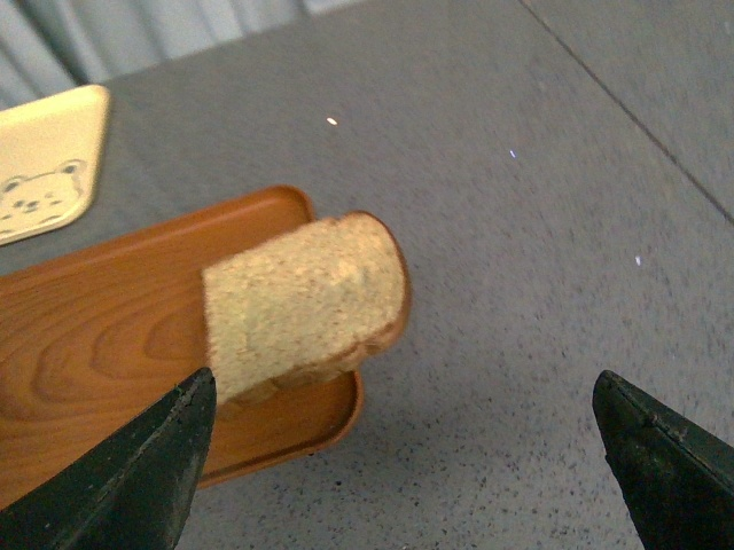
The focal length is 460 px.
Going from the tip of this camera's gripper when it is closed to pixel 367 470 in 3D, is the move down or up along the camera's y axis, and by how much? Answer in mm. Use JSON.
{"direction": "down", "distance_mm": 85}

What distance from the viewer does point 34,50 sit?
518mm

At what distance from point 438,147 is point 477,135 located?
0.035m

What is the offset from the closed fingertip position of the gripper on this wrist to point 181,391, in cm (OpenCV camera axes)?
(-4.4, -0.1, -1.2)

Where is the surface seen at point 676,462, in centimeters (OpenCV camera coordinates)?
(5.2, 3.0, 7.5)

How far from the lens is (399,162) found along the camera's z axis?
15.21 inches

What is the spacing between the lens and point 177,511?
0.084 m

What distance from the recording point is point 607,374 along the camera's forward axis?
97 millimetres

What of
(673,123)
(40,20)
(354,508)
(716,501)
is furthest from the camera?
(40,20)

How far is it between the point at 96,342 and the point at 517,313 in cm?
30.3

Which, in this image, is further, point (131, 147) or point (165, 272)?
point (131, 147)

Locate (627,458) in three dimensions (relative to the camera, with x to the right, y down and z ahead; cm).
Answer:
(5.0, 3.4, 8.7)

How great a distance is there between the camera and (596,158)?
351mm

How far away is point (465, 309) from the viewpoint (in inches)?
11.91

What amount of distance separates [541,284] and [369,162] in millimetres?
179

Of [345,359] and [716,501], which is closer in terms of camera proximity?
[716,501]

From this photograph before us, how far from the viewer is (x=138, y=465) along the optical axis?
71 mm

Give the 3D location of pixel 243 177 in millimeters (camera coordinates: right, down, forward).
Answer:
(-111, -93, 411)

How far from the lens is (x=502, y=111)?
0.399 meters

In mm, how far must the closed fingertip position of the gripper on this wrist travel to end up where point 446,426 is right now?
180

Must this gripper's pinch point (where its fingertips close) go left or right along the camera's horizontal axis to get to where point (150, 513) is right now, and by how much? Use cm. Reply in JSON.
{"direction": "left", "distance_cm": 4.4}

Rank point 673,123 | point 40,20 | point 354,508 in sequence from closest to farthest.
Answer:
1. point 354,508
2. point 673,123
3. point 40,20

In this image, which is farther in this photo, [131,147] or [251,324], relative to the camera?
[131,147]

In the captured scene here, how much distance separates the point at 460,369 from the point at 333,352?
8.0cm

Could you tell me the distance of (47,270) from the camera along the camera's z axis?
1.264ft

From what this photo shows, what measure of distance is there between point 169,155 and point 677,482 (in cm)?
47.5

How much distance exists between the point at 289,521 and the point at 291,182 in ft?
0.860
